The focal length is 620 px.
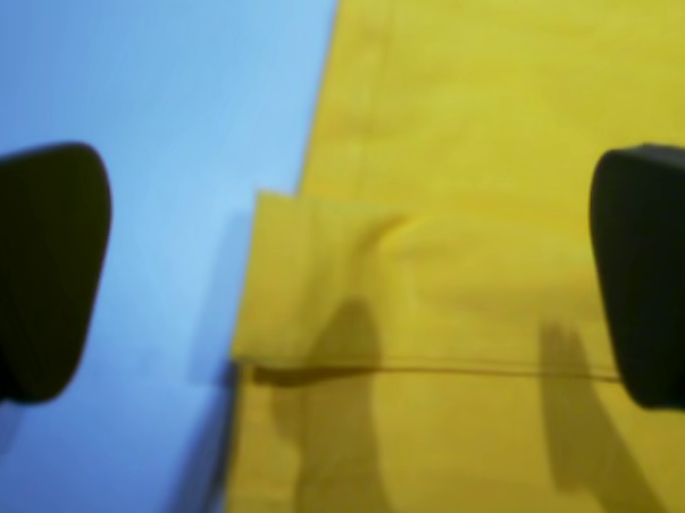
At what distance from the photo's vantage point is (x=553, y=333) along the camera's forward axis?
0.216 m

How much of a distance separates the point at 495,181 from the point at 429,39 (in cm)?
6.5

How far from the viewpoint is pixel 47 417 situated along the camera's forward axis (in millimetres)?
211

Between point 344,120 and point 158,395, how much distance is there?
0.119 m

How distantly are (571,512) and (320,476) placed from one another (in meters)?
0.082

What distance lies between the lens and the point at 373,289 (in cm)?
21.9

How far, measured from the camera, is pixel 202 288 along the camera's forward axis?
0.221 m

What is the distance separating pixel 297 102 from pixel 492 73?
7.9cm

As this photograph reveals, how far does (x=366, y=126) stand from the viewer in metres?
0.235

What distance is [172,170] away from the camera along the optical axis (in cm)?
23.0

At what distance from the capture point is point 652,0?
0.249m

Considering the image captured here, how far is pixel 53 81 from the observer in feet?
0.777

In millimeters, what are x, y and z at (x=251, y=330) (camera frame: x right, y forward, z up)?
(-30, 207, -24)

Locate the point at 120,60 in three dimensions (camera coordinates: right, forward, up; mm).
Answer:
(-86, 239, 77)

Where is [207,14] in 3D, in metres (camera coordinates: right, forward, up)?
(-0.055, 0.245, 0.098)

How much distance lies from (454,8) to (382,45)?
0.036 metres

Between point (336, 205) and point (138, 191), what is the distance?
73 mm

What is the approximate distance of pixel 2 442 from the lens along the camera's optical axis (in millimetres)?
210
